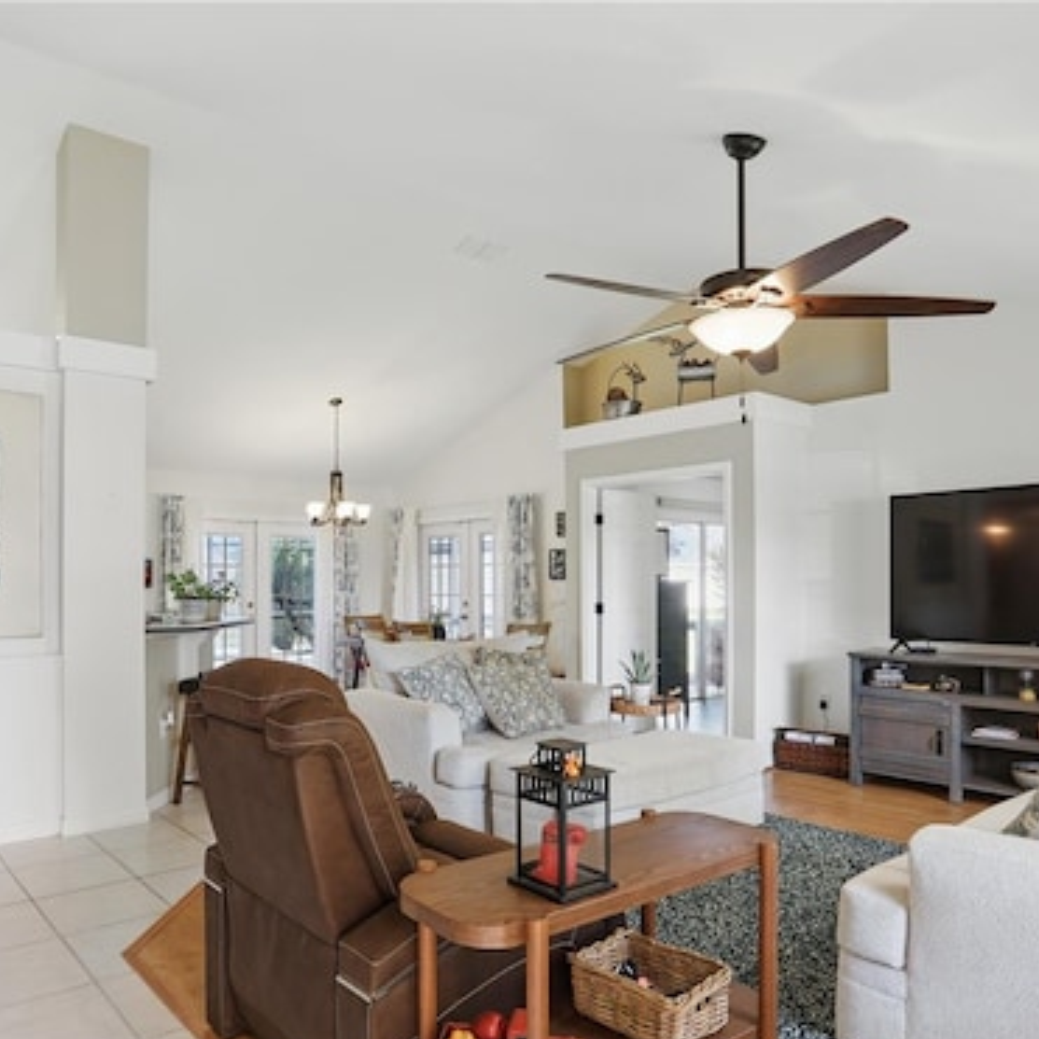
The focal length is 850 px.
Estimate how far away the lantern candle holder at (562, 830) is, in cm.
167.9
